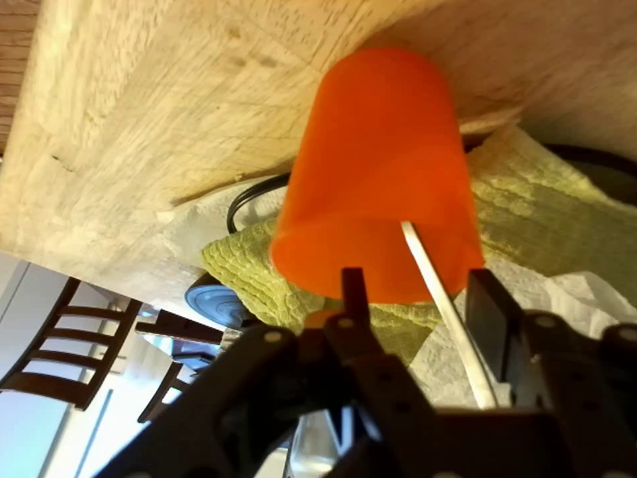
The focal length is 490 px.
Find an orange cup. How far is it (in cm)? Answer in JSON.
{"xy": [381, 170], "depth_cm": 15.3}
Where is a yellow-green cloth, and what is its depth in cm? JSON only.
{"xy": [555, 228], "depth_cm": 23.7}
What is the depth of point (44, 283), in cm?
253.3
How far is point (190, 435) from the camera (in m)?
0.086
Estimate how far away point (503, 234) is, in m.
0.236
